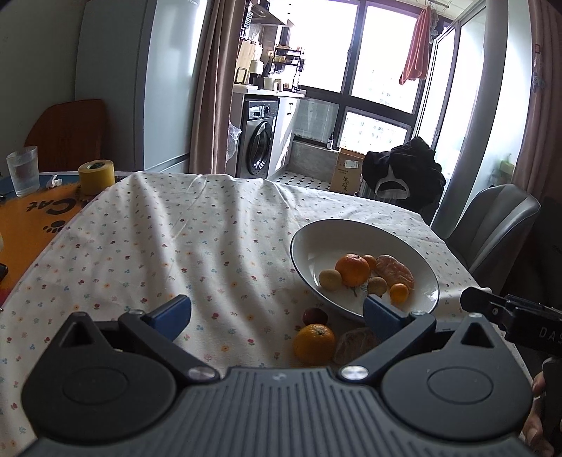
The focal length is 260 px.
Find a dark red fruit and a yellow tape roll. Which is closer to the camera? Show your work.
Dark red fruit: at (313, 315), depth ≈ 25.6 cm
Yellow tape roll: at (96, 175), depth ≈ 41.1 cm
Depths: 25.6 < 41.1
Closer: dark red fruit
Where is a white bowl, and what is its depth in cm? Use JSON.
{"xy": [317, 246], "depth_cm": 36.3}
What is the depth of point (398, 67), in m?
2.11
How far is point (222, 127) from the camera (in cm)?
127.7
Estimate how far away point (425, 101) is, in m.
2.07
